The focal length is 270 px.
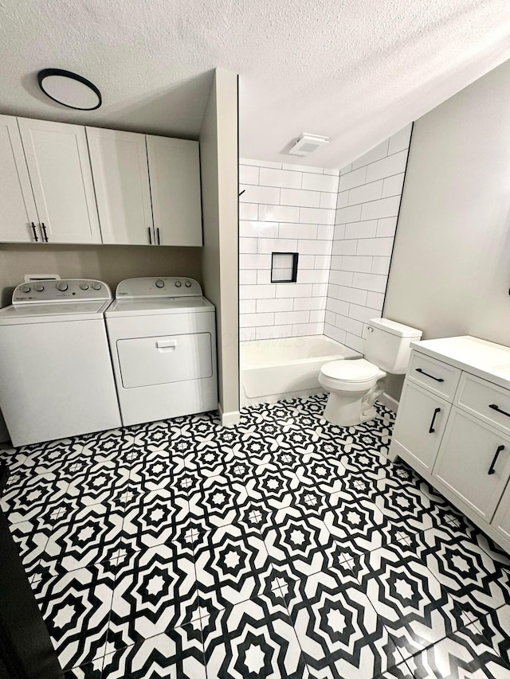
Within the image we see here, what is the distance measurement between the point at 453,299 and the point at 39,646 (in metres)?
2.44

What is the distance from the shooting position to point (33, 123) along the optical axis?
1.75 meters

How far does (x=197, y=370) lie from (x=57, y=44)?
1.88m

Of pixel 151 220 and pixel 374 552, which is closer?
pixel 374 552

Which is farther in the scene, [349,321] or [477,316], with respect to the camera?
[349,321]

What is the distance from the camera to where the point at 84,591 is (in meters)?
1.11

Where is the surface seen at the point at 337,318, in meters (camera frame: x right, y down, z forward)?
(0.93, -0.23, 3.05)

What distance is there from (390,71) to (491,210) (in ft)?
3.11

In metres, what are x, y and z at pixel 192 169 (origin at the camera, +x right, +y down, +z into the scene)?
(-0.49, -1.34, 2.13)

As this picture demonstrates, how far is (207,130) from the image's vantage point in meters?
1.79

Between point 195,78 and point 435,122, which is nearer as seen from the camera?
point 195,78

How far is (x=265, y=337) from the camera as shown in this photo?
313cm

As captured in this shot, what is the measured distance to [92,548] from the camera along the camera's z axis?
1272 millimetres

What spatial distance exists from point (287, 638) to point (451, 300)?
199cm

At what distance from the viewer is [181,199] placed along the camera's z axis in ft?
7.06

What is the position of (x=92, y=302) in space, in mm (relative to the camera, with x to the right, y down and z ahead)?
(-1300, -292, 2164)

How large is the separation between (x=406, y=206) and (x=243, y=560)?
2524mm

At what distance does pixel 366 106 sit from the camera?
5.80 feet

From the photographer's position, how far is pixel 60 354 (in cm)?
179

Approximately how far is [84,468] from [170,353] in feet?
2.98

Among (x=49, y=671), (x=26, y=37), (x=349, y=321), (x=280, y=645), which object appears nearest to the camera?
(x=49, y=671)

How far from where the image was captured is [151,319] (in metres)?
1.93

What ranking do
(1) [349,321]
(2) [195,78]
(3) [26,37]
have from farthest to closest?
(1) [349,321] → (2) [195,78] → (3) [26,37]
